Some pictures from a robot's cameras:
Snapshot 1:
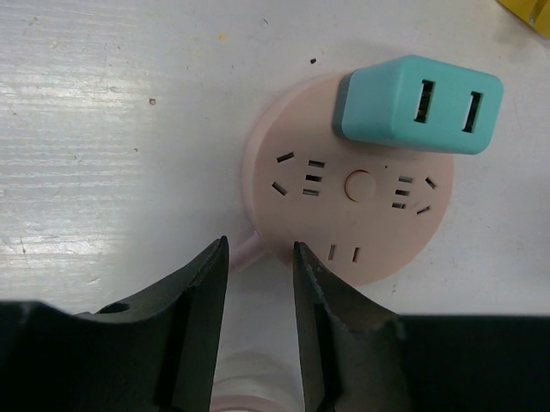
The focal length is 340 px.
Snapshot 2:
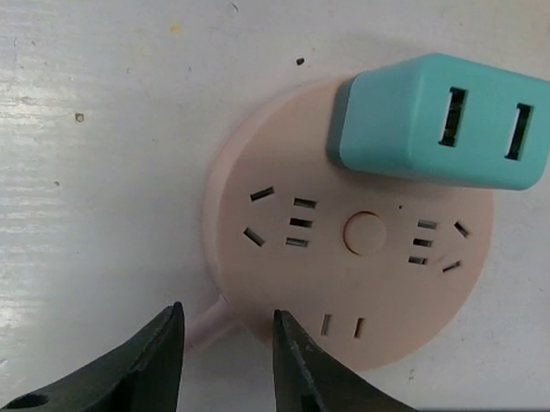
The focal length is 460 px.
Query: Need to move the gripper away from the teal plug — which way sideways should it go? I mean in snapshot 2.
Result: Left
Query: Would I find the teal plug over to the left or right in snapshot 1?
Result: Right
